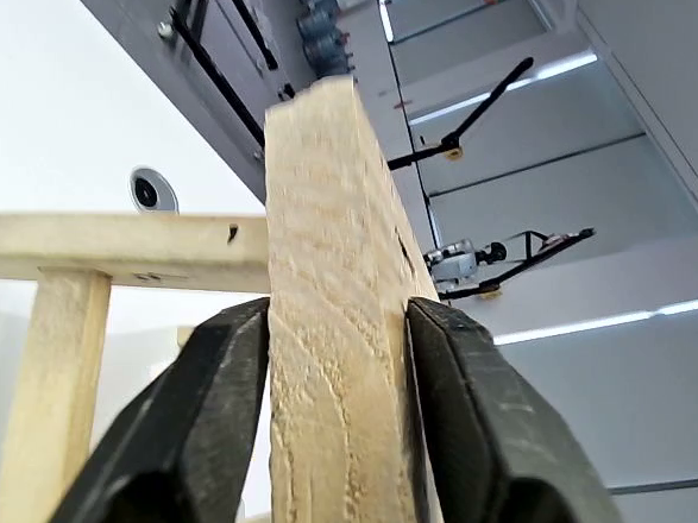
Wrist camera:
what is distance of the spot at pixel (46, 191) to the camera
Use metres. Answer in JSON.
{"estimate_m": 0.246}
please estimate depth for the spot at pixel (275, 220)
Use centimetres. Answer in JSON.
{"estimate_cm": 9.8}
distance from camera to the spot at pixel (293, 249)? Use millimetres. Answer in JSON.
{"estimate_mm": 93}
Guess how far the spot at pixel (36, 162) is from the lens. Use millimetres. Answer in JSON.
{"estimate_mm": 245}
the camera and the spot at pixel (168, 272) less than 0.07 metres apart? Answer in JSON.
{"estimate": false}
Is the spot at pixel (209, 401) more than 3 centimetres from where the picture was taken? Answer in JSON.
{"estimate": true}
